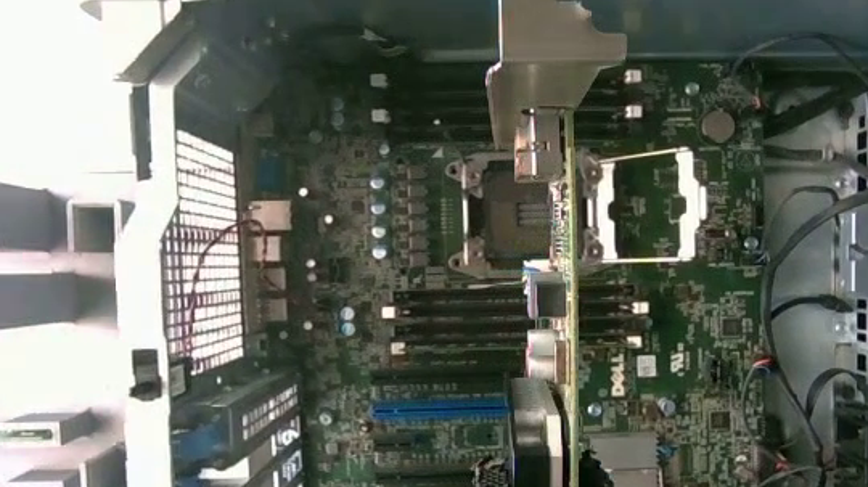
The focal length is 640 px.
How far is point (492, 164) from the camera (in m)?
0.381
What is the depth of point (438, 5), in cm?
29.4
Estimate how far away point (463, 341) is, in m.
0.384
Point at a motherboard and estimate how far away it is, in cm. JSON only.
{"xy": [405, 302], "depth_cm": 37.9}
